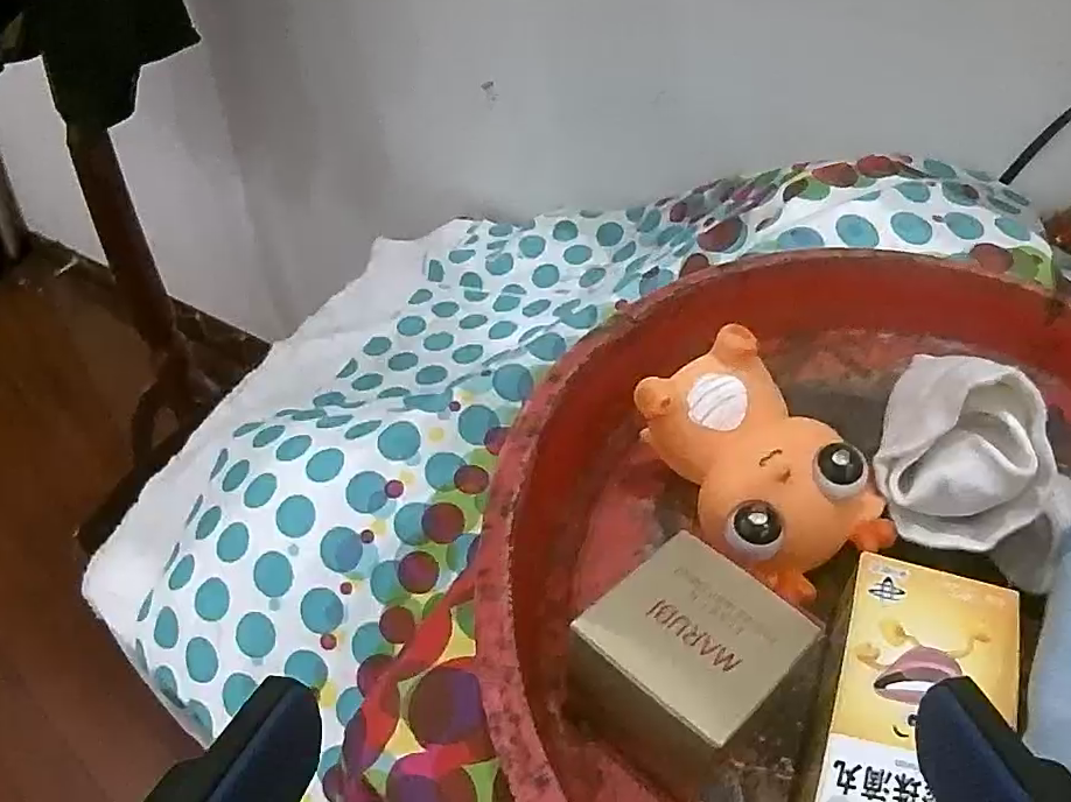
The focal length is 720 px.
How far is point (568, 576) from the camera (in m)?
0.219
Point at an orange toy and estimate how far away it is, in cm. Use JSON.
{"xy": [774, 479], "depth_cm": 19.4}
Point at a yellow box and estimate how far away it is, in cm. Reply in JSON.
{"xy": [900, 724], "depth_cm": 15.5}
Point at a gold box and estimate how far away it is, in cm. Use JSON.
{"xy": [692, 666], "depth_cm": 15.1}
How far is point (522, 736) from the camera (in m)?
0.145
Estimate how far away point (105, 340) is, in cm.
133.1
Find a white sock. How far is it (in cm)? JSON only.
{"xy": [966, 473], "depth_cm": 19.4}
